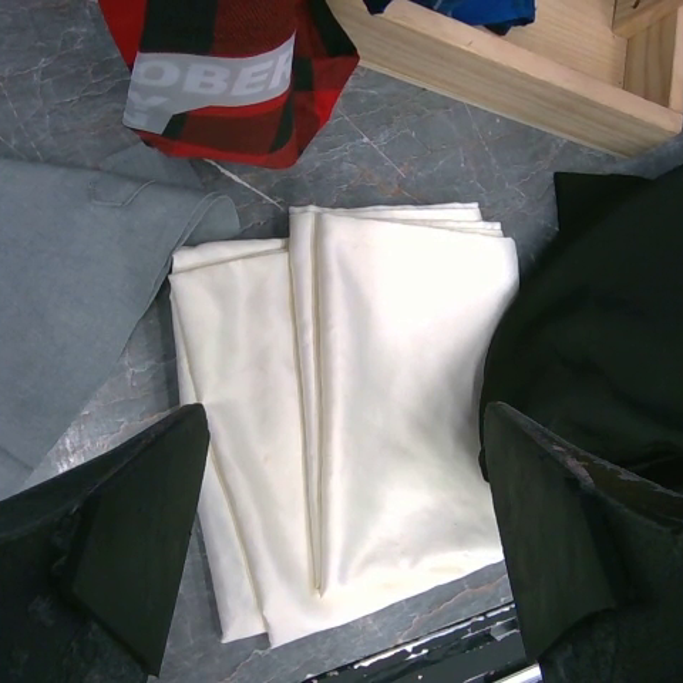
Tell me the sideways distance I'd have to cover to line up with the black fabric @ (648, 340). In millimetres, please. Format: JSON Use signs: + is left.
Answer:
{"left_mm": -202}
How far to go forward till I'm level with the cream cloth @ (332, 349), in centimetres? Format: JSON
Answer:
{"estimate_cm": 12.6}
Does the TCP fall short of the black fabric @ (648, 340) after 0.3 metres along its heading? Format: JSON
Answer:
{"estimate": false}
